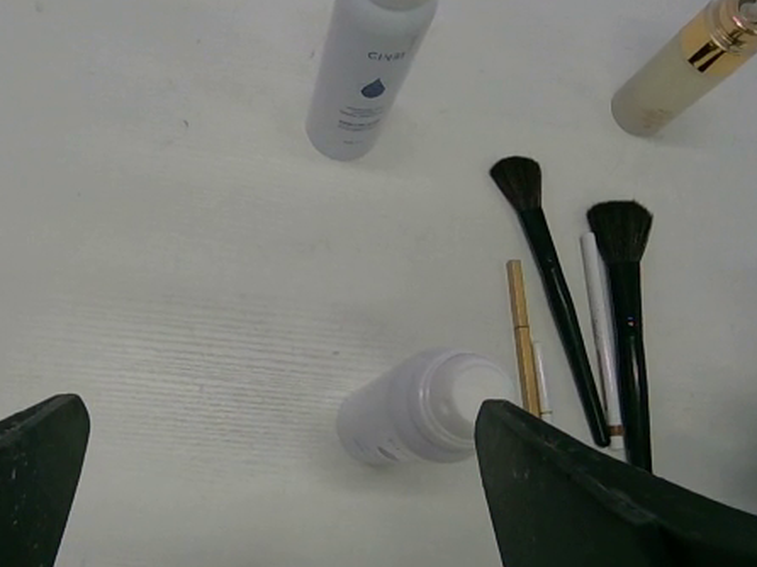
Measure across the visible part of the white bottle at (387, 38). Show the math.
Actual size: about 3.9 cm
Edges: (331, 24), (418, 46)
Apparent size = sqrt((418 - 331)^2 + (46 - 24)^2) = 90 px
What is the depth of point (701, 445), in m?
0.37
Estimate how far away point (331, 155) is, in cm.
38.1
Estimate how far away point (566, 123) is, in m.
0.41
